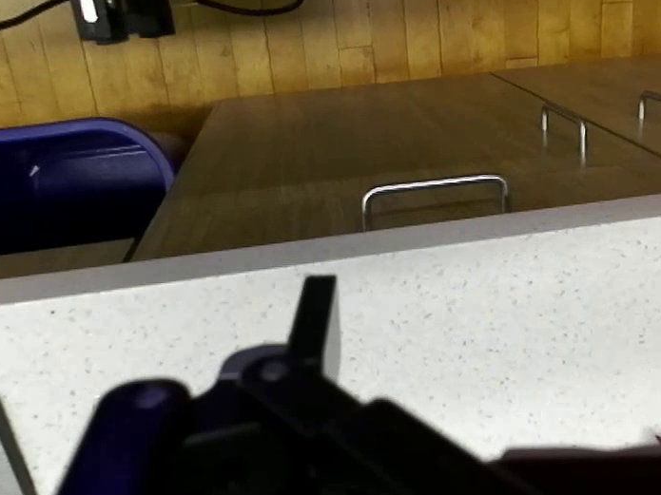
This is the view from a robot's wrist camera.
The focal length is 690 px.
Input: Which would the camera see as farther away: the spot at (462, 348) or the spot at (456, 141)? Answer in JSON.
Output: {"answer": "spot at (456, 141)"}
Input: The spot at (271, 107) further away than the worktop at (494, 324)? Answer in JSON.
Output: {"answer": true}
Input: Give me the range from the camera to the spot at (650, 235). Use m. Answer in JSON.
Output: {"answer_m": 0.377}
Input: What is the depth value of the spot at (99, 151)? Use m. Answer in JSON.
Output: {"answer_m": 1.096}
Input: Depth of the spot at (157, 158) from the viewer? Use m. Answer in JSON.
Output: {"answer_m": 0.721}
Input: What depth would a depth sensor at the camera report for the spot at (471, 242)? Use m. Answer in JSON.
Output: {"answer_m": 0.371}
